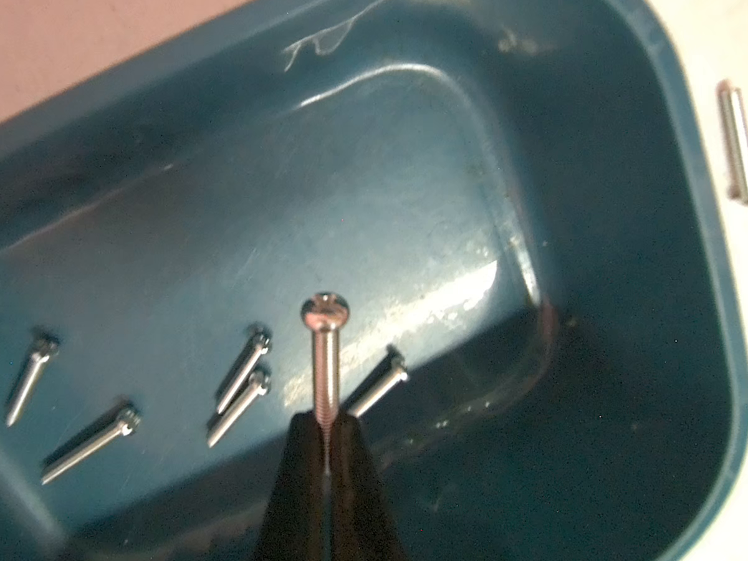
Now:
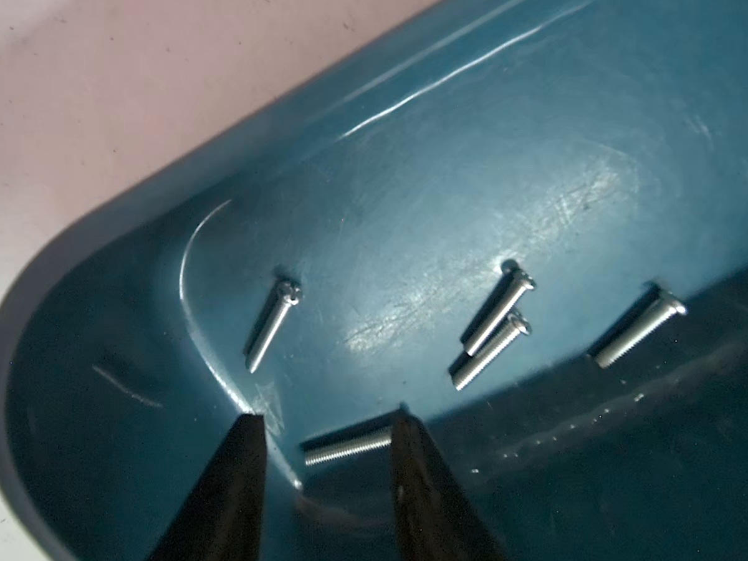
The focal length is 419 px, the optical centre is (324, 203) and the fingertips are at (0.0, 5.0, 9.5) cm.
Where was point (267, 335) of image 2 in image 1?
[23, 389]
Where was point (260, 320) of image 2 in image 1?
[19, 373]
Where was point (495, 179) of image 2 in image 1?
[234, 251]
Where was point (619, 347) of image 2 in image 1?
[361, 407]
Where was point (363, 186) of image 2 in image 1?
[114, 252]
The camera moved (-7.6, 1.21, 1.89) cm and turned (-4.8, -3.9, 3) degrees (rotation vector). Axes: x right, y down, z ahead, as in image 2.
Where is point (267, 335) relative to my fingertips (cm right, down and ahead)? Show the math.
In image 1: (23, 389)
Lens distortion: small
Corrected for the turn = (23, 389) rotated by (4.8, 3.9, -3) degrees = (81, 355)
Disparity in x = 81 - 267 = -186 px
Pixels from centre = 81 - 324 = -243 px
Depth = (focal length * move right - pixels from centre * move ahead) / disparity = (419 * (-7.6) - (-243) * 1.89) / (-186) = (-3184.4 - (-459.27)) / (-186) = -2725.13 / (-186) = 14.7 cm
Right of the camera ~ -2.0 cm
Down from the camera ~ 4.3 cm
From the fingertips = (right, down, depth) - fingertips = (-2.0, 4.3, 14.7) - (0.0, 5.0, 9.5) = (-2.0, -0.7, 5.2) cm
Would the fingertips close on that exact spot? no
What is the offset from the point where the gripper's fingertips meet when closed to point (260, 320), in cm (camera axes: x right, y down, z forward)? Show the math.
In image 1: (19, 373)
Lens distortion: small
Corrected for the turn = (19, 373) rotated by (4.8, 3.9, -3) degrees = (76, 341)
Disparity in x = 76 - 260 = -184 px
Pixels from centre = 76 - 324 = -248 px
Depth = (focal length * move right - pixels from centre * move ahead) / disparity = (419 * (-7.6) - (-248) * 1.89) / (-184) = (-3184.4 - (-468.72)) / (-184) = -2715.68 / (-184) = 14.8 cm
Right of the camera ~ -2.2 cm
Down from the camera ~ 3.8 cm
From the fingertips = (right, down, depth) - fingertips = (-2.2, 3.8, 14.8) - (0.0, 5.0, 9.5) = (-2.2, -1.2, 5.3) cm
Would the fingertips close on that exact spot? no
